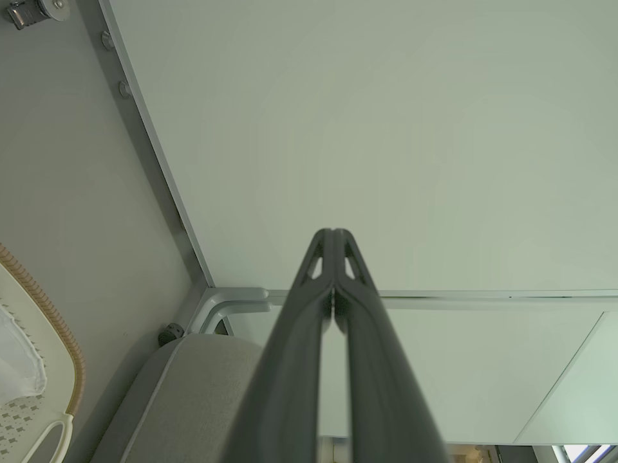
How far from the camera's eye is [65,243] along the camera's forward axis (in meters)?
0.56

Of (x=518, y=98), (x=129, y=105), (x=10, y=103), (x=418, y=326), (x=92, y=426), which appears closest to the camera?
(x=10, y=103)

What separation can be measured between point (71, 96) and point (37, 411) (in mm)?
507

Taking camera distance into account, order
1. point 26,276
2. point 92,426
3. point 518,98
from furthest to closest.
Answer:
1. point 92,426
2. point 518,98
3. point 26,276

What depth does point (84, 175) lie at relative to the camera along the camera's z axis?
23.51 inches

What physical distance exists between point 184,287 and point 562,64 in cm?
102.7

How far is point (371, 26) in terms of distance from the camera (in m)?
0.50

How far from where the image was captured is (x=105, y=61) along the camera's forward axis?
0.64m

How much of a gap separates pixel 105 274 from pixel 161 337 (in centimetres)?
25.7

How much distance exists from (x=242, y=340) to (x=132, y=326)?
25.1 cm

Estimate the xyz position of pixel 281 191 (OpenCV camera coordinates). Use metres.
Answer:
(-0.060, -0.094, 0.727)

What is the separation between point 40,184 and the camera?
51.4 cm

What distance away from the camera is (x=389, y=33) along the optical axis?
1.660 feet

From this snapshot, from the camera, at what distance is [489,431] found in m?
1.32

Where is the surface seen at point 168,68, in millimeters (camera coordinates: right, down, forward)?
(-264, -310, 592)

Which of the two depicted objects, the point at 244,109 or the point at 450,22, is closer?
the point at 450,22

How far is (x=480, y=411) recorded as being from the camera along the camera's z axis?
3.994 ft

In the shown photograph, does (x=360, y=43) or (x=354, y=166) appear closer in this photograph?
(x=360, y=43)

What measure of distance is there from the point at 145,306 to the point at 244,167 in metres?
0.42

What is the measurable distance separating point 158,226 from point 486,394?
125.4 centimetres

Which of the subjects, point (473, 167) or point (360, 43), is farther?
point (473, 167)

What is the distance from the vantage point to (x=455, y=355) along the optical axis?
1.01 m

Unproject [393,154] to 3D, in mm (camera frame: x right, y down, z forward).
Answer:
(175, -160, 638)
